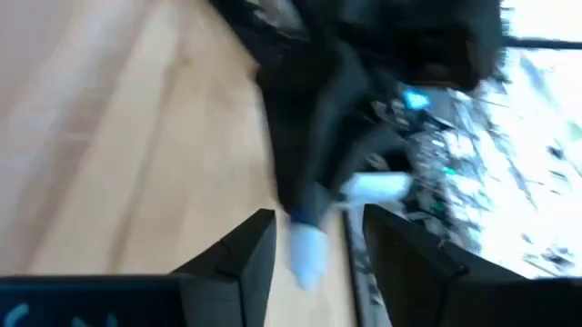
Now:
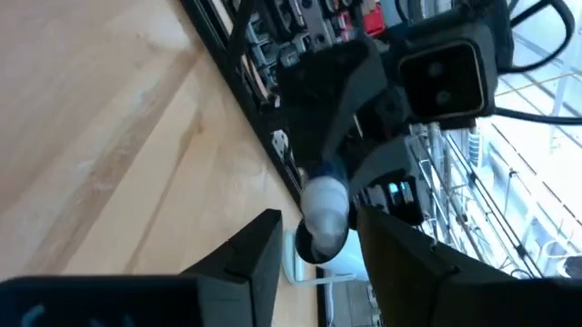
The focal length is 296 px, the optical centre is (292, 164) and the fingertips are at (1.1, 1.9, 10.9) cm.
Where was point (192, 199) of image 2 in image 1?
[188, 140]
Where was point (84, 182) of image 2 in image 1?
[52, 133]
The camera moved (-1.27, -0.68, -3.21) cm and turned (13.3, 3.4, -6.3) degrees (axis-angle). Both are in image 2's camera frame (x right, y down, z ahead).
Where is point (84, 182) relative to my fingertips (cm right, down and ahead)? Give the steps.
Same point in image 1: (52, 133)
Lens distortion: small
Corrected for the turn = (52, 133) rotated by (-13.3, -3.4, 6.3) degrees = (25, 174)
Disparity in x = 25 − 84 = -59 px
Pixels from centre = 25 − 292 = -267 px
Depth = (focal length × move right − pixels from centre × move ahead) ÷ disparity = (296 × (-1.27) − (-267) × (-3.21)) ÷ (-59) = (-375.92 − 857.07) ÷ (-59) = -1232.99 ÷ (-59) = 20.9 cm
Right of the camera ≈ -15.0 cm
Down from the camera ≈ 1.2 cm
Offset = (right, down, depth) − fingertips = (-15.0, 1.2, 20.9) − (1.1, 1.9, 10.9) = (-16.1, -0.7, 10.0) cm
Between the fingers? no
